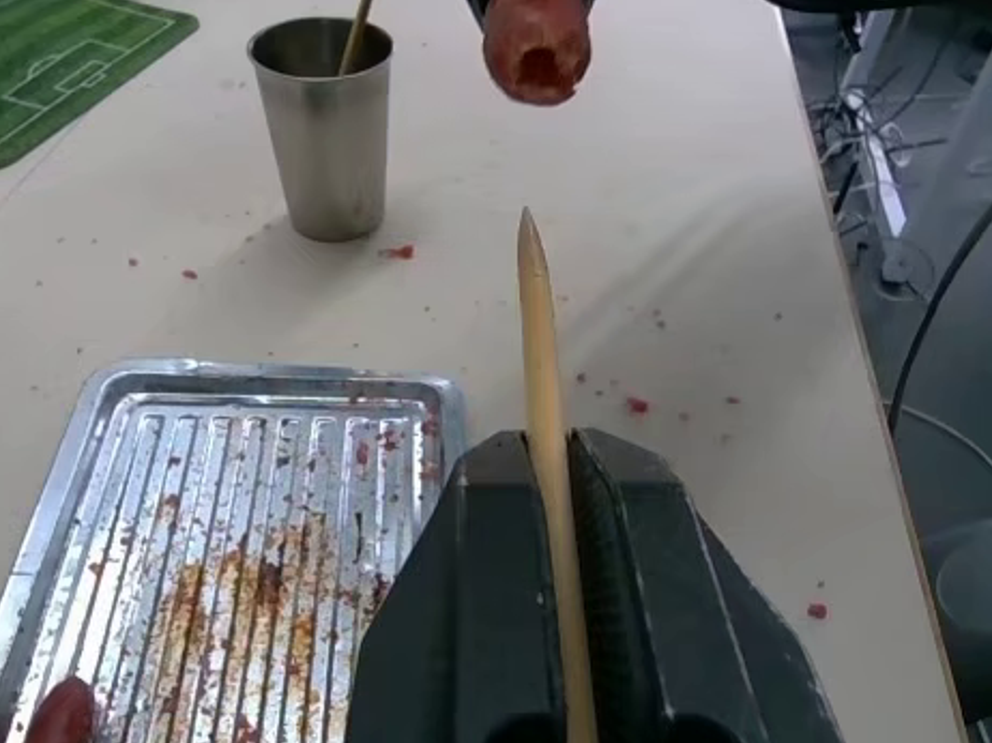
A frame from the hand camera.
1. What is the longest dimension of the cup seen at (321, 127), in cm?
around 9.6 centimeters
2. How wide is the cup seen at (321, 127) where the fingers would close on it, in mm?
roughly 49 millimeters
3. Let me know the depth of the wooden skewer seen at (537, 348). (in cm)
About 11.1 centimeters.
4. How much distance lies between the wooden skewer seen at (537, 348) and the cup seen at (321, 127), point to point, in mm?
It comes to 265 millimeters.
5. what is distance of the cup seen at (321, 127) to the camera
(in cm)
Roughly 34.3 centimeters.
